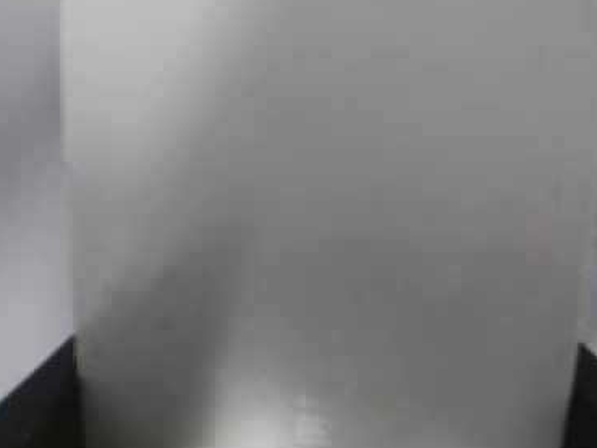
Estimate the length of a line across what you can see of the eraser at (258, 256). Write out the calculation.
Physical size ≈ 6.0 cm
Endpoints: (71, 256), (589, 256)
Size in pixels = 589 − 71 = 518 px
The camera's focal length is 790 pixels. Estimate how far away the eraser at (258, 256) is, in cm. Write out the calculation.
Depth = focal length × physical size / size in pixels = 790 × 6.0 / 518 = 9.2 cm
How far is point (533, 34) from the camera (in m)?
0.085
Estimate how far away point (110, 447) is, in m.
0.101
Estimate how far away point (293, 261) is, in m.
0.092
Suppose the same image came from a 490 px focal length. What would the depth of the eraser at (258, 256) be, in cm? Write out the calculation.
Depth = focal length × physical size / size in pixels = 490 × 6.0 / 518 = 5.7 cm
